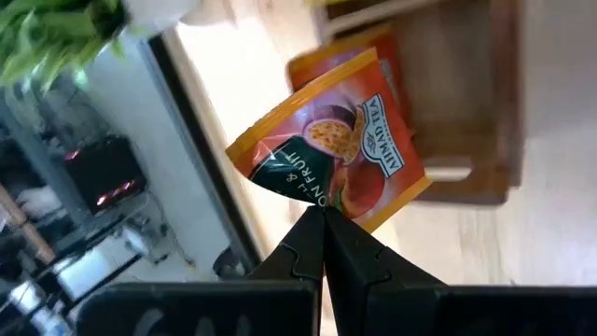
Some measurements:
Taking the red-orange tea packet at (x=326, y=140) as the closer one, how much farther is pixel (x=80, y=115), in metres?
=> 2.44
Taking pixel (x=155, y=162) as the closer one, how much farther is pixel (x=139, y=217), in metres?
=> 0.68
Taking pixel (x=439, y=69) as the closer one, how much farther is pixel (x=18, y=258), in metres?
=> 2.06
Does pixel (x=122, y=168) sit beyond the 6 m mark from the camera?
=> nope
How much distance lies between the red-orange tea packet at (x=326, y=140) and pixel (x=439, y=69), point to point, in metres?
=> 0.10
